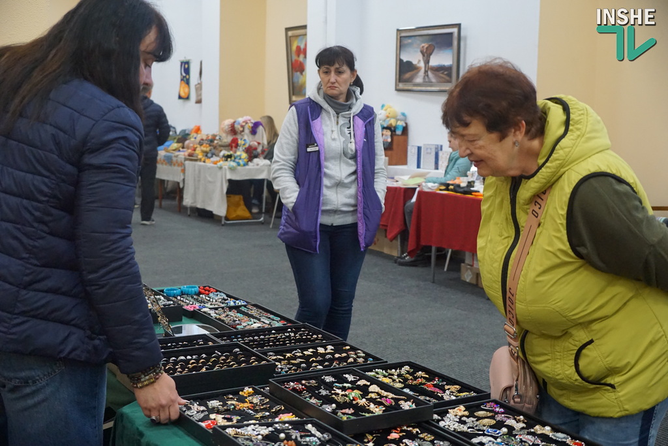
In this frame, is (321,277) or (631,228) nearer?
(631,228)

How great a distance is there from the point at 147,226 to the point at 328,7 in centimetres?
347

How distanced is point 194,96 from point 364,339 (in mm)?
9362

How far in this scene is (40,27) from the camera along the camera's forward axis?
122 inches

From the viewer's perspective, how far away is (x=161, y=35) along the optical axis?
4.86 feet

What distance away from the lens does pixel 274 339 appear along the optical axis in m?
2.30

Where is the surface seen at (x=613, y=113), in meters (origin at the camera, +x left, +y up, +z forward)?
(-2.57, 1.00, 6.74)

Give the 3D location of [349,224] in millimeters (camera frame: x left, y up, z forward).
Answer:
(-64, -5, 3043)

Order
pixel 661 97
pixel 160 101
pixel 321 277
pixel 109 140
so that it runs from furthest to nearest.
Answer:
1. pixel 160 101
2. pixel 661 97
3. pixel 321 277
4. pixel 109 140

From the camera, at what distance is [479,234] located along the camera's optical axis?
183cm

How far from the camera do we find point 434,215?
233 inches

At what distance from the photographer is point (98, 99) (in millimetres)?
1386

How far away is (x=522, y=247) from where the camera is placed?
64.4 inches

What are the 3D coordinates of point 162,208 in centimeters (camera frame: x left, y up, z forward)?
(247, 21, 1052)

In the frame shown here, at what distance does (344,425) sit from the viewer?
156 centimetres

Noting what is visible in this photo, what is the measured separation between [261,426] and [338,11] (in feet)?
26.0

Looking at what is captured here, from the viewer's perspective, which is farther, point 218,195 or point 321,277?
point 218,195

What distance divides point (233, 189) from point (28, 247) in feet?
26.9

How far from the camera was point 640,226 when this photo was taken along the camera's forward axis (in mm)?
1487

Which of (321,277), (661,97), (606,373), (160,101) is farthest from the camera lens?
(160,101)

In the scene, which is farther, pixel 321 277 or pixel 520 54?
pixel 520 54

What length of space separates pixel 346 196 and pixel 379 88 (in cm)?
603

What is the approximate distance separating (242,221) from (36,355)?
7.90 m
